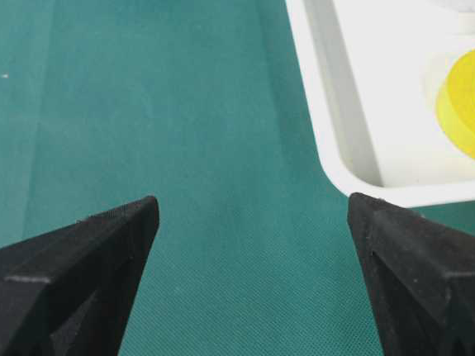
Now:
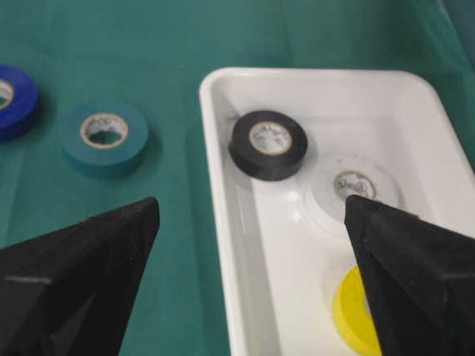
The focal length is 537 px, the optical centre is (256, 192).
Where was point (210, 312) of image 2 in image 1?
[286, 119]
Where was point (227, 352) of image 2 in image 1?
[310, 159]
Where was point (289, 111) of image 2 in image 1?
out of view
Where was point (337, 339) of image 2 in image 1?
[444, 143]
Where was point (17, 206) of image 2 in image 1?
[57, 18]
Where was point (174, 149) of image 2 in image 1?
out of view
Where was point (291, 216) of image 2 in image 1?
[377, 13]
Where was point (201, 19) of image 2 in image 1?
out of view
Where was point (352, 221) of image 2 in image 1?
on the gripper
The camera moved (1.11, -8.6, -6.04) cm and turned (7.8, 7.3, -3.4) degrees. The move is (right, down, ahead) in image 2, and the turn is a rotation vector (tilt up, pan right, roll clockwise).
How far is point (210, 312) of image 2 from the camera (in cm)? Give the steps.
Match in image 1: (286, 119)
Lens distortion: small
Without the rotation = (286, 119) rotated by (-7.8, -7.3, 3.4) degrees = (220, 192)
Shift in y = 192 - 312 = -120 px
Pixels from centre = 192 - 192 = 0 px
Depth = (focal length × move down - pixels from centre × move ahead) / shift = (537 × (-8.6) - 0 × (-6.04)) / (-120) = (-4618.2 - 0) / (-120) = -4618.2 / (-120) = 38.5 cm
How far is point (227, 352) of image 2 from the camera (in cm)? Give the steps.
Match in image 1: (310, 159)
Lens distortion: small
Without the rotation = (310, 159) rotated by (-7.8, -7.3, 3.4) degrees = (241, 233)
Shift in y = 233 - 352 = -119 px
Pixels from centre = 233 - 192 = 41 px
Depth = (focal length × move down - pixels from centre × move ahead) / shift = (537 × (-8.6) - 41 × (-6.04)) / (-119) = (-4618.2 - (-247.64)) / (-119) = -4370.56 / (-119) = 36.7 cm
